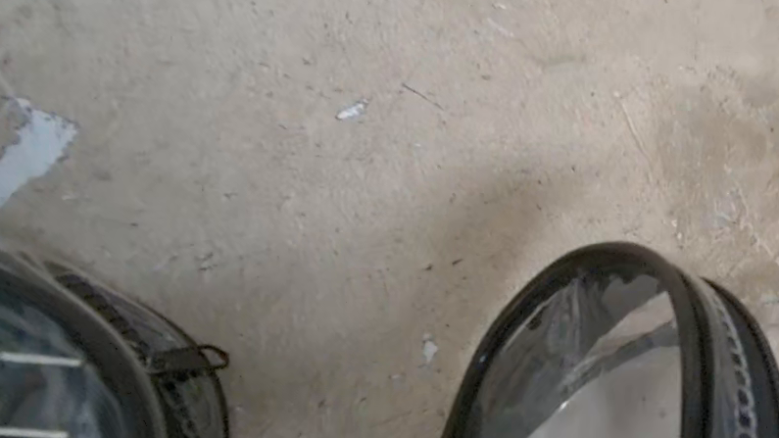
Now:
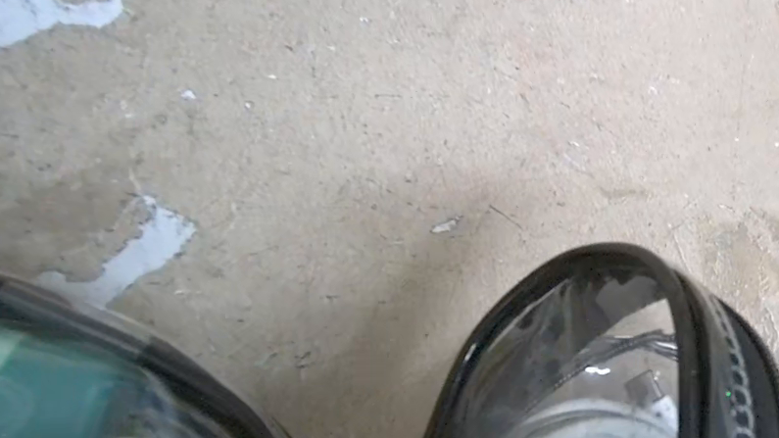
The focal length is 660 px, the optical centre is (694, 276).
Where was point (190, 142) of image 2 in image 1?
[60, 36]
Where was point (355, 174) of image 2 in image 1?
[246, 59]
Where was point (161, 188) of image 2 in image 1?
[33, 89]
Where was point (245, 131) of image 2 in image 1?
[119, 20]
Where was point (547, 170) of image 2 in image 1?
[468, 40]
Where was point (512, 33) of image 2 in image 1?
out of view
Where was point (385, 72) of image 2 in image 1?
out of view
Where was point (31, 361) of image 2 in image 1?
out of view
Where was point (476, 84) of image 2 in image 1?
out of view
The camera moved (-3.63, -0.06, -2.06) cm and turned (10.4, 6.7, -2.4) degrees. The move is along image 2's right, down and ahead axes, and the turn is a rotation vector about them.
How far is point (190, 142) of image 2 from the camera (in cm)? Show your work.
Same point in image 1: (60, 36)
Lens distortion: small, but non-square pixels can throw off triangulation
Estimated depth ≈ 15.7 cm
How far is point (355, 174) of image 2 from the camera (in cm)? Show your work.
Same point in image 1: (246, 59)
Lens distortion: small, but non-square pixels can throw off triangulation
Estimated depth ≈ 17.3 cm
